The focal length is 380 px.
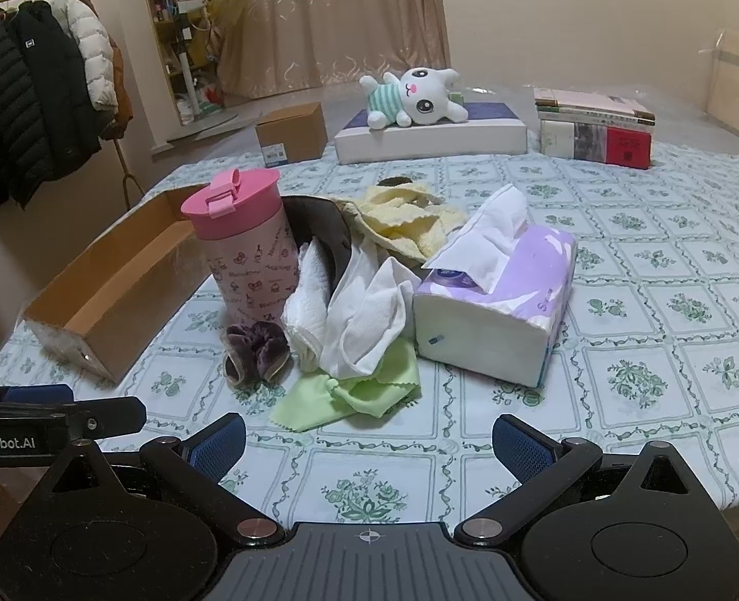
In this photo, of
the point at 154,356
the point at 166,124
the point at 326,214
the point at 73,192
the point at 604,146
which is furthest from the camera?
the point at 166,124

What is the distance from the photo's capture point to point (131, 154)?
1.54 metres

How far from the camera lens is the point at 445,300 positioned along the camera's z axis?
9.82 inches

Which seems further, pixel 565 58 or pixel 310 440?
pixel 565 58

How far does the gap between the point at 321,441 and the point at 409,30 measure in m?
2.21

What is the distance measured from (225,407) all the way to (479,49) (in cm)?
152.1

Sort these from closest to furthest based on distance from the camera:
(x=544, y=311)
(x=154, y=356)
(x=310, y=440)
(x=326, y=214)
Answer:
1. (x=544, y=311)
2. (x=310, y=440)
3. (x=326, y=214)
4. (x=154, y=356)

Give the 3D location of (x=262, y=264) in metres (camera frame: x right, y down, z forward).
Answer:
(-0.092, -0.032, 0.320)

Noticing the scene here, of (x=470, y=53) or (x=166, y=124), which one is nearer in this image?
(x=470, y=53)

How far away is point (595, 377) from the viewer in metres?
0.25

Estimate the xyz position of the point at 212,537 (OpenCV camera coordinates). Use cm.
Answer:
(-2.5, 3.7, 4.9)

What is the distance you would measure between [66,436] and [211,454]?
87 mm

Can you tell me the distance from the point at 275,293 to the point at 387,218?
120 mm

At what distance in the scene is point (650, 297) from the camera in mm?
305

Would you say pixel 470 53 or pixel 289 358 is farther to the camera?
pixel 470 53

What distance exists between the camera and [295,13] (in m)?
1.77

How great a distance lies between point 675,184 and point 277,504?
0.73 m

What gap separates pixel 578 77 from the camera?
119.8 centimetres

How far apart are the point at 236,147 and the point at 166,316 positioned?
0.76 meters

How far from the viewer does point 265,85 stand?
6.879ft

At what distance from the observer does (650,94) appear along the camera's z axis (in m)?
1.14

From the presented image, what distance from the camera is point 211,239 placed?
0.983 feet

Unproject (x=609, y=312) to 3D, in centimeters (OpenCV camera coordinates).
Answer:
(21.6, 0.7, 29.9)
